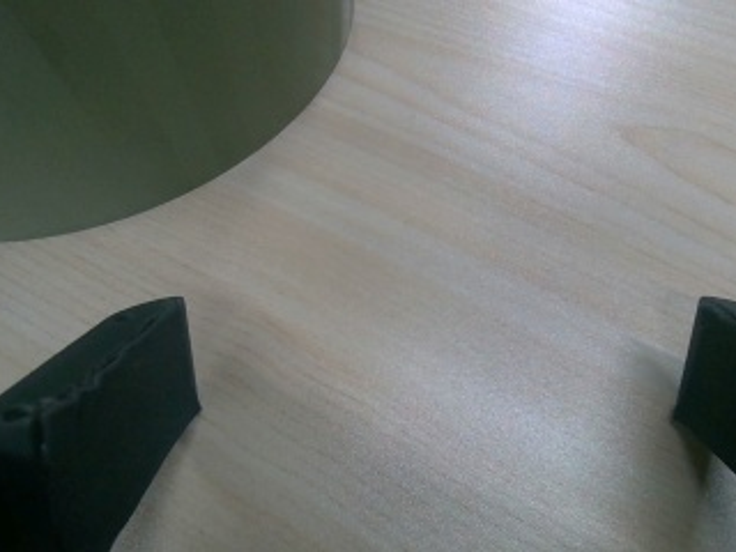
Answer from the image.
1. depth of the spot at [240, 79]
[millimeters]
I'd estimate 111 millimeters.
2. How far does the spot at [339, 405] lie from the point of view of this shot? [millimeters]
Its depth is about 101 millimeters.
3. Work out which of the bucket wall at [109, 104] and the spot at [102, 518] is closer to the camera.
The spot at [102, 518], by the look of it.
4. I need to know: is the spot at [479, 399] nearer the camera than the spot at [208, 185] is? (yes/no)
Yes.
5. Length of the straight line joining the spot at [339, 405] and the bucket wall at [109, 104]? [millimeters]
Straight line: 74 millimeters.
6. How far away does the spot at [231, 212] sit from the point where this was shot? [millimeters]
Its depth is about 123 millimeters.
